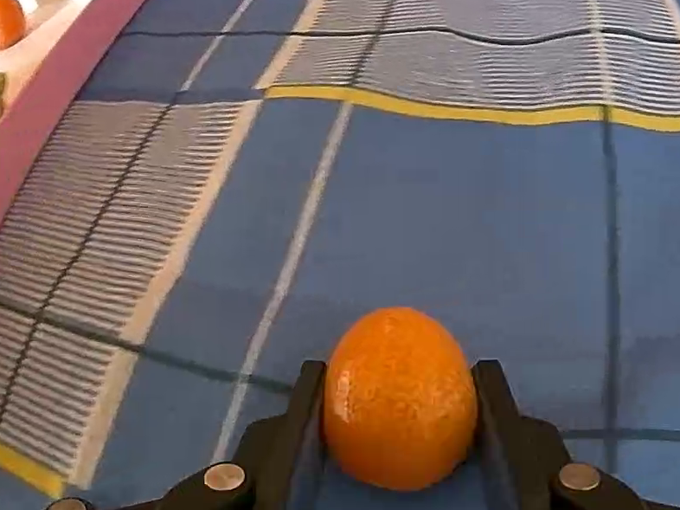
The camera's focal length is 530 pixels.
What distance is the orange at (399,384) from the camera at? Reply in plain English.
Depth: 3.9 in.
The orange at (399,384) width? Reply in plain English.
1.2 in
